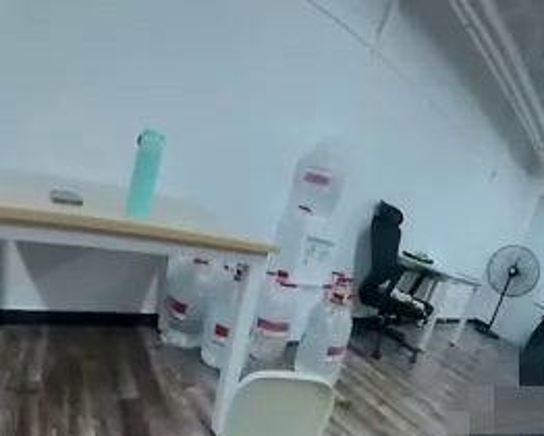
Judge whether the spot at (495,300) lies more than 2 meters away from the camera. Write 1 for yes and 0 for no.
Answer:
1
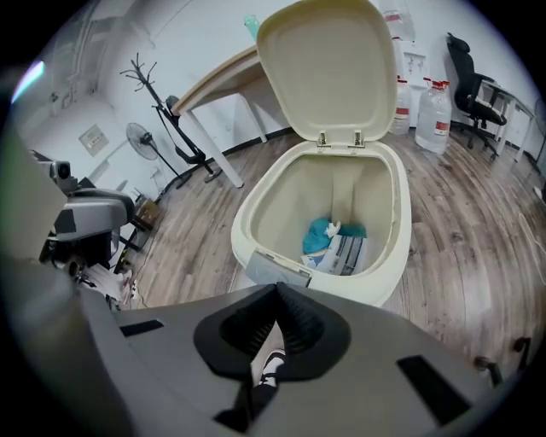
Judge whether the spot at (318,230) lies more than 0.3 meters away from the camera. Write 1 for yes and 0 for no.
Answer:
1
